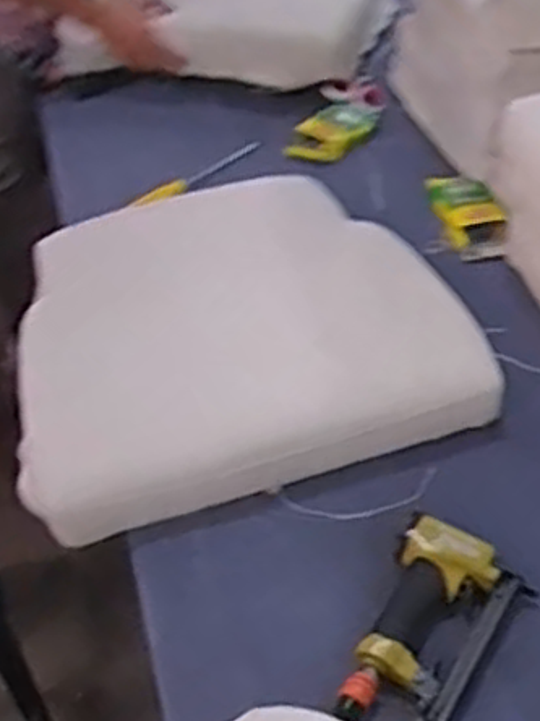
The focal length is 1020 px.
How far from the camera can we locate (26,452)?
1159 millimetres

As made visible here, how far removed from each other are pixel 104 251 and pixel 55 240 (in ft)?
0.33

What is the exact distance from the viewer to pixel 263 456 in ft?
3.64

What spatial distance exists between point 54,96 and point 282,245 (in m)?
0.84

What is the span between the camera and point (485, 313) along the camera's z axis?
1.28 metres

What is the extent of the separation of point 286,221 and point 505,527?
0.53m

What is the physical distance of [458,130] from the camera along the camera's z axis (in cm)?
147.0

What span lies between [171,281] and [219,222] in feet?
0.41

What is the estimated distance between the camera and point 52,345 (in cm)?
126.1

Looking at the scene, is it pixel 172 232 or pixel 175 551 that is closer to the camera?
pixel 175 551

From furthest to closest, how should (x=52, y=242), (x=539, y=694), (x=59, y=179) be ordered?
(x=59, y=179), (x=52, y=242), (x=539, y=694)

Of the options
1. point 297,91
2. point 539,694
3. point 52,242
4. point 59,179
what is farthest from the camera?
point 59,179

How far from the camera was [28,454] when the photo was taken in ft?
3.79

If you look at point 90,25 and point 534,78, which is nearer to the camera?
point 534,78

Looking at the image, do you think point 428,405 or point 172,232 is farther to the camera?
point 172,232

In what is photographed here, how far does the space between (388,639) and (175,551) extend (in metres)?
0.25

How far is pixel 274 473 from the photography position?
3.643 ft

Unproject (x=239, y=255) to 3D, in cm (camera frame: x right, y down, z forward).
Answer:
(-3.7, -12.9, 127.0)

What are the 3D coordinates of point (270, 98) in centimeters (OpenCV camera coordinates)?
(0.2, -46.1, 182.8)

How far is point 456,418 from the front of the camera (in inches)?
44.80

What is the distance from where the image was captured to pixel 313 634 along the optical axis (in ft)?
3.22

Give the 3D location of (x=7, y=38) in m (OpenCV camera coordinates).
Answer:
(-0.471, -0.579, 1.908)

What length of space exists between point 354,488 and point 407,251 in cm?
39.9
